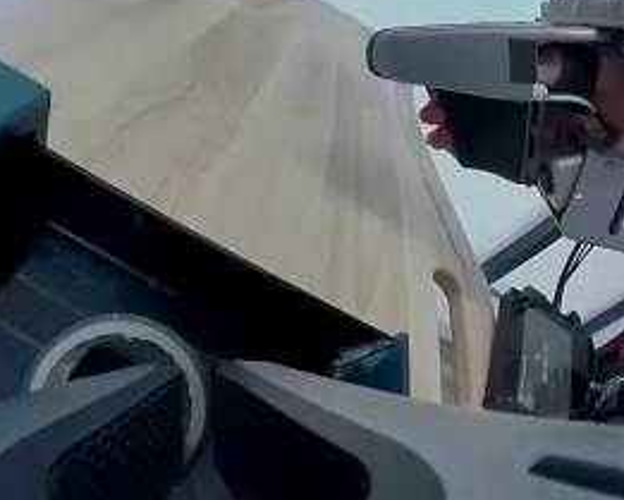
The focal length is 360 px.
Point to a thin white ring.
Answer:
[115,331]

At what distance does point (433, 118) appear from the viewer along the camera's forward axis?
0.20 m

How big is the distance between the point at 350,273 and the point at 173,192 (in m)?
0.12

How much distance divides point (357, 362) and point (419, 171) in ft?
0.91

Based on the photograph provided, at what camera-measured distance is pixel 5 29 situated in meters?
0.17

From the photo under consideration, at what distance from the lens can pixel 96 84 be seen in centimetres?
19.3

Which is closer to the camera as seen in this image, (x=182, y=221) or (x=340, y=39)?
(x=182, y=221)

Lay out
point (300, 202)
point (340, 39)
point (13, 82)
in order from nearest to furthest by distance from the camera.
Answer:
point (13, 82), point (300, 202), point (340, 39)

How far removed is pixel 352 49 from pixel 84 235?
1.799 ft

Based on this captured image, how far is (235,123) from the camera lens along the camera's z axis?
25.5 centimetres

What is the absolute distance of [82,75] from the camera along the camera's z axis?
0.626 feet

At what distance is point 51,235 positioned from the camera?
0.13m

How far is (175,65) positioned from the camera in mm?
254

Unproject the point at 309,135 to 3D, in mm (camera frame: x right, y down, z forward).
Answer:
(1, -98, 305)

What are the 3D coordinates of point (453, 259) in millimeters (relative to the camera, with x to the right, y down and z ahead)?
(124, 10, 328)

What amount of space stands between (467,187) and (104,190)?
1.48m

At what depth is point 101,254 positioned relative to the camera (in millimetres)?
143

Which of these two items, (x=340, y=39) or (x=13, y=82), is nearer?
(x=13, y=82)
